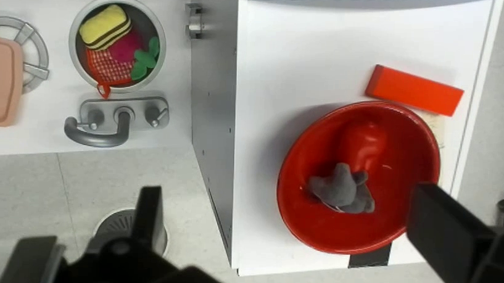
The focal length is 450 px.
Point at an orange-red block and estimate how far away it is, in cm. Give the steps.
Pixel: (414, 90)
Edges: (369, 79), (457, 105)
Apparent size = sqrt((457 - 369)^2 + (105 - 79)^2) = 92 px
True size: about 9.6 cm
Depth = focal length * true size / apparent size = 450 * 9.6 / 92 = 47.0 cm
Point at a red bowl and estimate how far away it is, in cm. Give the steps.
Pixel: (397, 192)
Edges: (310, 246), (402, 107)
Apparent size = sqrt((402 - 310)^2 + (246 - 107)^2) = 167 px
True size: about 16.2 cm
Depth = focal length * true size / apparent size = 450 * 16.2 / 167 = 43.7 cm
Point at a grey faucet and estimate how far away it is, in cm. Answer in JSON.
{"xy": [108, 139], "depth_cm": 69.3}
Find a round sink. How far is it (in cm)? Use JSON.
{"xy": [164, 49], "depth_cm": 79.8}
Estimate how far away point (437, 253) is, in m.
0.14
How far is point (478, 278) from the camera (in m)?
0.09
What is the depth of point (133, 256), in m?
0.11
